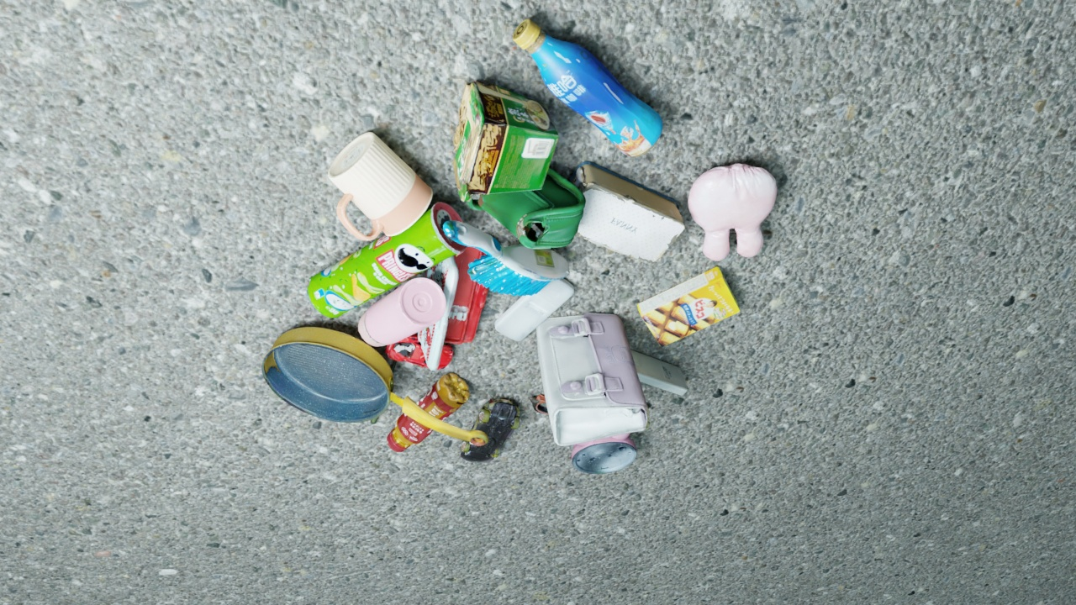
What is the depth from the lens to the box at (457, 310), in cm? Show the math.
Edges: (469, 247), (434, 370)
Real size across the line of sight: about 18.3 cm
Apparent size = sqrt((469 - 434)^2 + (370 - 247)^2) = 128 px
Focal length: about 770 px
Depth = focal length * real size / apparent size = 770 * 18.3 / 128 = 110.1 cm
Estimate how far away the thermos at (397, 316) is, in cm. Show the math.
Edges: (360, 336), (443, 290)
Real size across the line of sight: about 13.2 cm
Apparent size = sqrt((443 - 360)^2 + (336 - 290)^2) = 95 px
Depth = focal length * real size / apparent size = 770 * 13.2 / 95 = 107.0 cm
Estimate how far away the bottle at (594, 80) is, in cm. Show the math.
Edges: (518, 25), (651, 145)
Real size across the line of sight: about 21.5 cm
Apparent size = sqrt((651 - 518)^2 + (145 - 25)^2) = 179 px
Depth = focal length * real size / apparent size = 770 * 21.5 / 179 = 92.5 cm
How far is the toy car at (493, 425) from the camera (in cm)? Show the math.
Edges: (508, 398), (477, 462)
Real size across the line of sight: about 12.4 cm
Apparent size = sqrt((508 - 477)^2 + (462 - 398)^2) = 71 px
Depth = focal length * real size / apparent size = 770 * 12.4 / 71 = 134.5 cm
